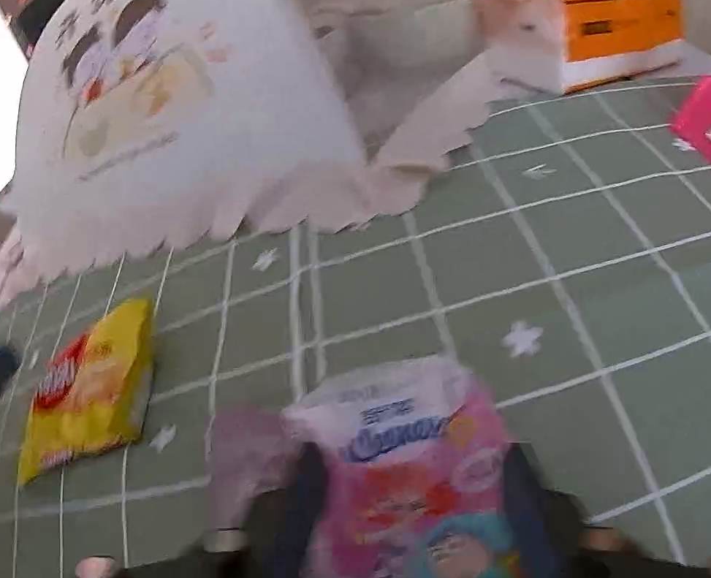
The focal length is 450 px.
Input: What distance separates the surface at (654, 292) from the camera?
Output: 5.9 inches.
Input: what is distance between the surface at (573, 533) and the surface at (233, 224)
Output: 9.6 inches.
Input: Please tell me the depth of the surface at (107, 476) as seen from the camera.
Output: 6.9 inches.
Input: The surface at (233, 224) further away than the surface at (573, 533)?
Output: Yes.
